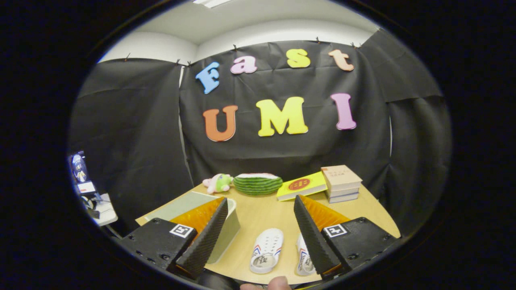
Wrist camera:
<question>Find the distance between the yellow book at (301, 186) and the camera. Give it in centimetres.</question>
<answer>66.3</answer>
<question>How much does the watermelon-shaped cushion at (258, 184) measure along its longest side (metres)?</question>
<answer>0.293</answer>
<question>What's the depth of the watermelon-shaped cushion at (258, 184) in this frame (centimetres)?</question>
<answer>71.5</answer>
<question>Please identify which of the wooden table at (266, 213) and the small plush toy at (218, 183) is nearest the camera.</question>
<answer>wooden table</answer>
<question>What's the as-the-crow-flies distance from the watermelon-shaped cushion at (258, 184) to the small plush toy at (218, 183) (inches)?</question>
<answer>10.8</answer>
